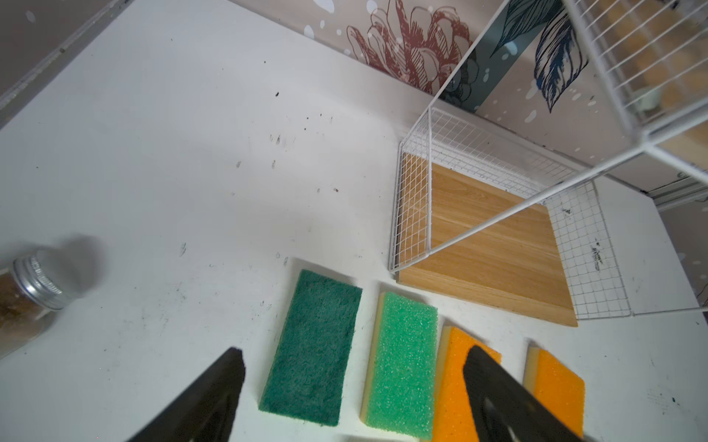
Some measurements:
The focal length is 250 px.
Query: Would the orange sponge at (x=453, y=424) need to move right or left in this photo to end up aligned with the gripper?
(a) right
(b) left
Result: b
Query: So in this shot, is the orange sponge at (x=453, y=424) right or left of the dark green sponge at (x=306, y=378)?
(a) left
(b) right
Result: b
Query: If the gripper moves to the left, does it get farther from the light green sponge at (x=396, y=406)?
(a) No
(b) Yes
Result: b
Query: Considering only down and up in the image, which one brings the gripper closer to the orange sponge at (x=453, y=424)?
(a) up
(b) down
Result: b
